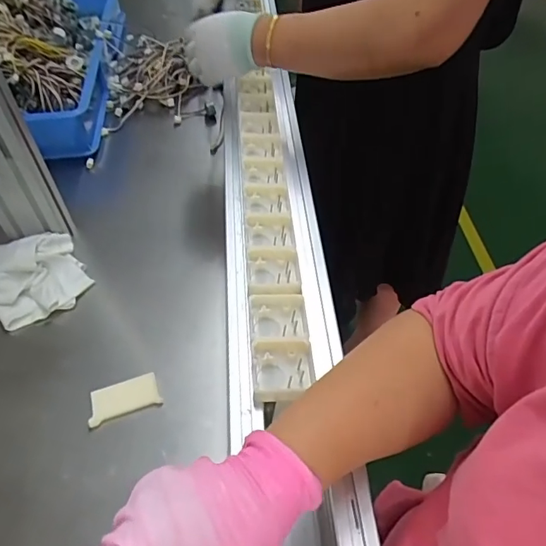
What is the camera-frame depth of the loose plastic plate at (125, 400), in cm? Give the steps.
Edges: (88, 422), (162, 398)
Actual size across the view ≈ 8.8 cm
Apparent size = √((162 - 88)² + (422 - 398)²) = 78 px
Focal length ≈ 480 px
Distance from the camera = focal length × actual size / apparent size = 480 × 8.8 / 78 = 54.2 cm
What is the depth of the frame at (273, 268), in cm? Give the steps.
Edges: (247, 270), (299, 270)
Actual size across the view ≈ 5.3 cm
Apparent size = 299 - 247 = 52 px
Distance from the camera = focal length × actual size / apparent size = 480 × 5.3 / 52 = 48.9 cm
